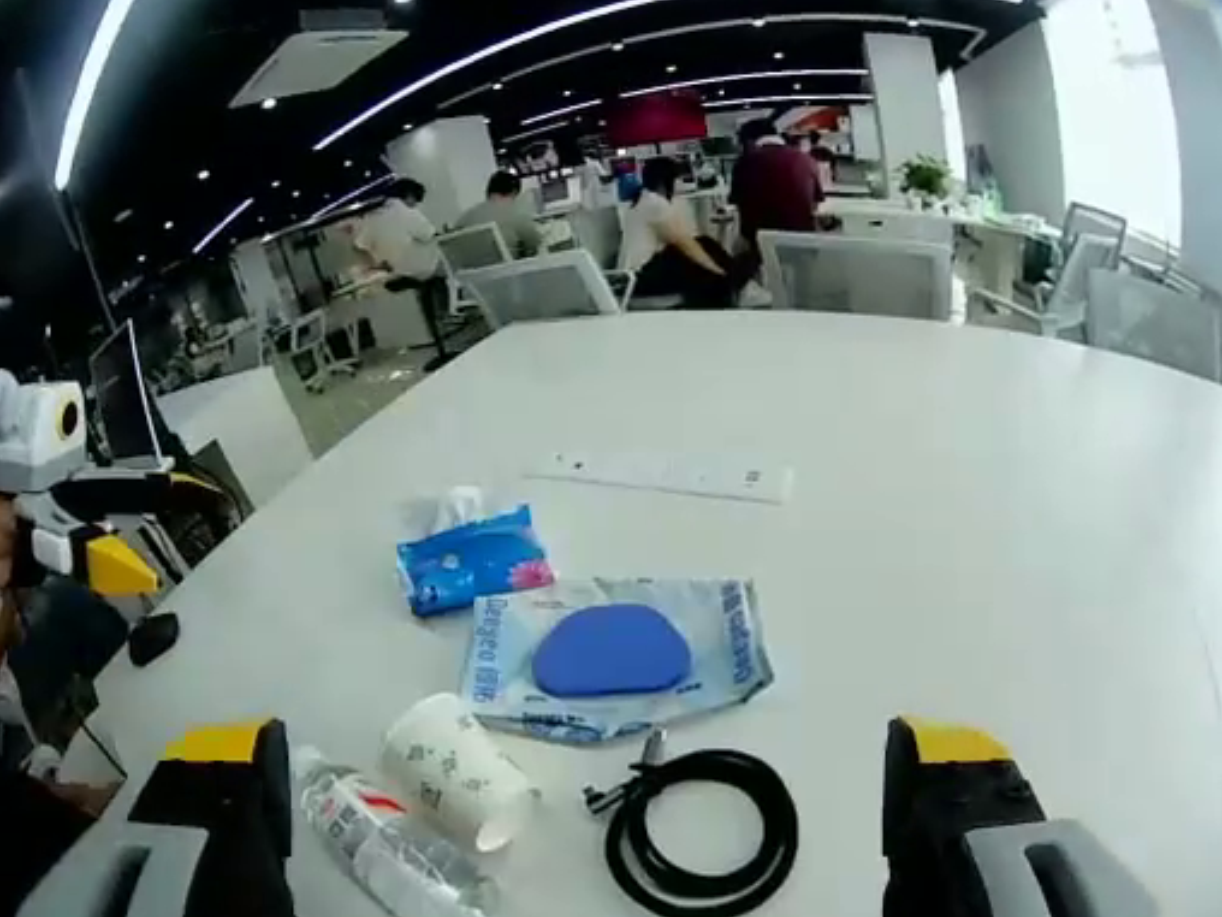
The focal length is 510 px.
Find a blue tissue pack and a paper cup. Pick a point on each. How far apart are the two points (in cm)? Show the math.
Blue tissue pack: pixel (491, 557), depth ≈ 44.8 cm
Paper cup: pixel (443, 756), depth ≈ 26.4 cm
Gap in the image plane ≈ 9.9 cm
Depth gap = 44.8 - 26.4 = 18.4 cm
Total distance = √(gap in the image plane² + depth gap²) = √(9.9² + 18.4²) = 20.9 cm
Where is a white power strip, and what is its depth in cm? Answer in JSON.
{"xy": [653, 472], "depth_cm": 56.3}
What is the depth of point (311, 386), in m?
4.290
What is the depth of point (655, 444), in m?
0.610
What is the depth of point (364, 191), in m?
4.770
